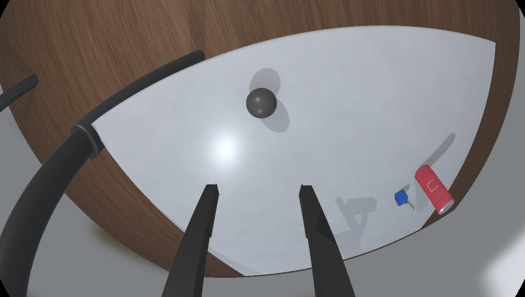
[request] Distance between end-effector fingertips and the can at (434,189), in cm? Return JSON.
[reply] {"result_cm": 44.6}
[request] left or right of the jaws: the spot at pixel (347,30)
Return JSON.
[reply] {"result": "right"}
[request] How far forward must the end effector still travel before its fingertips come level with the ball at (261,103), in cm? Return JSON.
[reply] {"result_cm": 11.1}
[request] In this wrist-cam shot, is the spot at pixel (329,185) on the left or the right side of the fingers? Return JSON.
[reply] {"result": "right"}
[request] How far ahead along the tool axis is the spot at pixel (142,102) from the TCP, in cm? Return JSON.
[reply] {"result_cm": 14.4}
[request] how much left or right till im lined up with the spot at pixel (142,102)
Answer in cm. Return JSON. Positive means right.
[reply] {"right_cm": -18.3}
